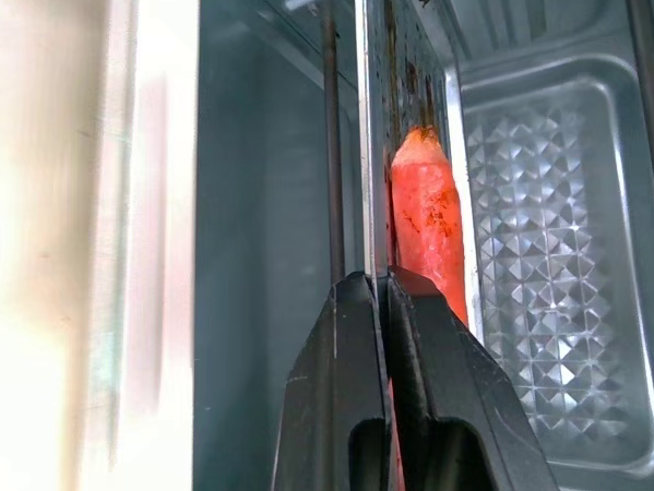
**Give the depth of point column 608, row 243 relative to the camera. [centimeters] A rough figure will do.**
Estimated at 25 cm.

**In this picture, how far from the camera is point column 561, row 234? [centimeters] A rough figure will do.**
Roughly 27 cm from the viewpoint.

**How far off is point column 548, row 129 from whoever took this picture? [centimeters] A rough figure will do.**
Depth: 28 cm.

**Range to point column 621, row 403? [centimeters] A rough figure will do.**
Looks like 24 cm.

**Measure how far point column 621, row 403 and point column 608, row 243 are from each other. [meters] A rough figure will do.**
approx 0.09 m

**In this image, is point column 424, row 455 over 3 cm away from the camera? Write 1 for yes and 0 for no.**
1

